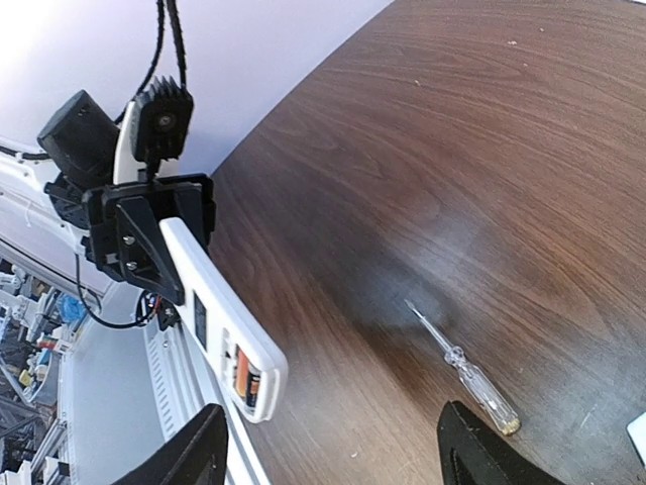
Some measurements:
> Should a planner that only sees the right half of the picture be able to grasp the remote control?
No
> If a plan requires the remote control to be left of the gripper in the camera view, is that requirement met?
Yes
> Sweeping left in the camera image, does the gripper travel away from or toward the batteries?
Toward
